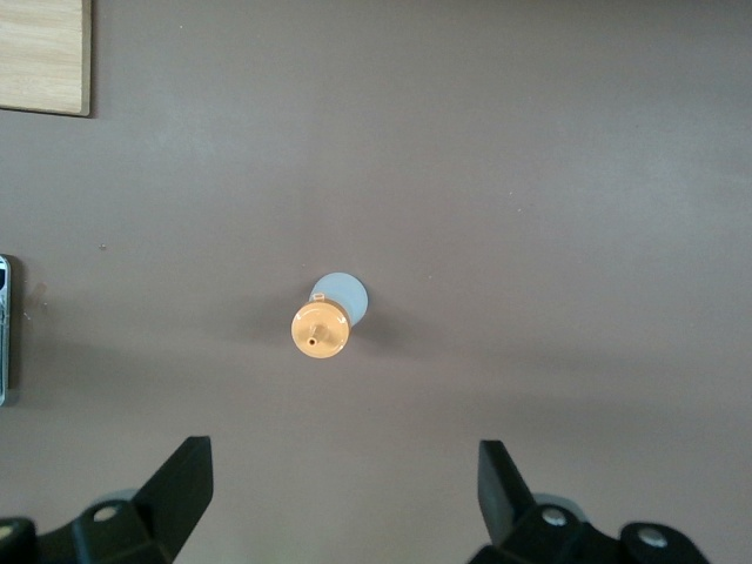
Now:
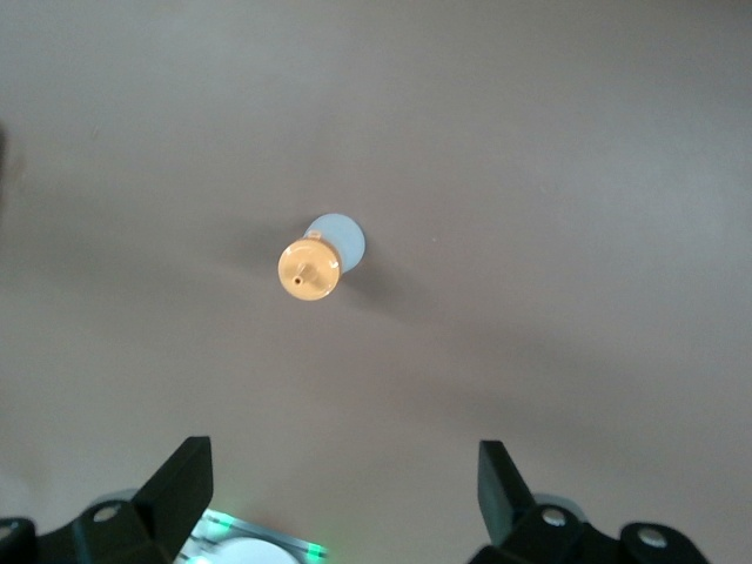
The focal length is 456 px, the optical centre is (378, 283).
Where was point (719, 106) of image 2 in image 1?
[657, 103]
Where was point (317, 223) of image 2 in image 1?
[319, 285]
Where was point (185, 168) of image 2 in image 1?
[189, 261]
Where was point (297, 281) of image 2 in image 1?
[312, 342]
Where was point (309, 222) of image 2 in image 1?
[312, 286]
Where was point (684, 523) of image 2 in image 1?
[742, 502]
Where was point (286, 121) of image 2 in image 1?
[272, 200]
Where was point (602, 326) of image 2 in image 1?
[606, 323]
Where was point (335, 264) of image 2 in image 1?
[343, 320]
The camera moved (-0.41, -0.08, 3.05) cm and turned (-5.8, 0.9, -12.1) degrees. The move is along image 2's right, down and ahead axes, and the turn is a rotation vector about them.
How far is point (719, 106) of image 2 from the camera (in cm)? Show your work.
In image 1: (657, 103)
Lens distortion: small
With the camera's turn undone = (657, 103) rotated by (5.8, -0.9, 12.1) degrees = (695, 115)
Parallax in x = 695 - 719 = -24 px
Pixels from centre = 695 - 378 = 317 px
Depth = (focal length · move right - pixels from centre · move ahead) / parallax = (456 · (-0.41) - 317 · 3.05) / (-24) = (-186.96 - 966.85) / (-24) = -1153.81 / (-24) = 48.1 cm
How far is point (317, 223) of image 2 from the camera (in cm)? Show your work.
In image 1: (319, 285)
Lens distortion: small
With the camera's turn undone = (319, 285) rotated by (5.8, -0.9, 12.1) degrees = (317, 226)
Parallax in y = 226 - 223 = 3 px, too small to triangulate
Depth ≈ 50.1 cm
